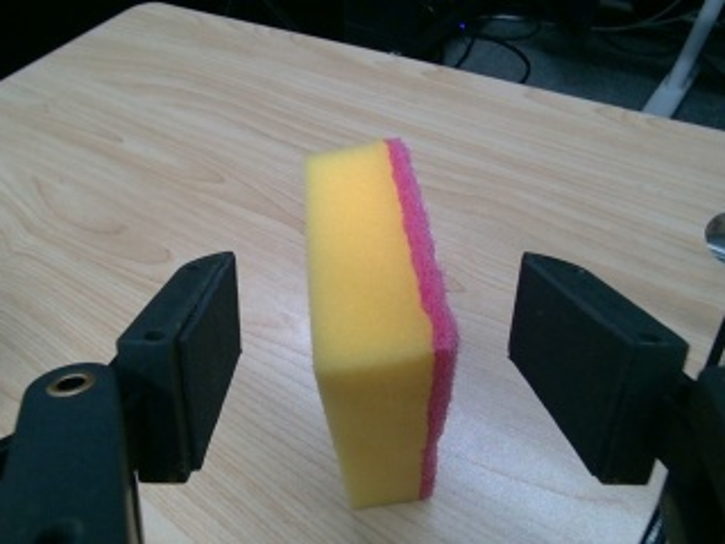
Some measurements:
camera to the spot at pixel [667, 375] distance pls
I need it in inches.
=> 2.8
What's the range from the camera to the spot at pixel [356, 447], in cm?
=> 12.8
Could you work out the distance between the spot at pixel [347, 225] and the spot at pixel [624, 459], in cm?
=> 7.2
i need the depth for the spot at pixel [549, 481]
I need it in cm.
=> 18.2
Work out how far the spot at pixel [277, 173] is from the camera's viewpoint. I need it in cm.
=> 30.4
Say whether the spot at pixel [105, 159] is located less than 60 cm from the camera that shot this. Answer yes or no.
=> yes
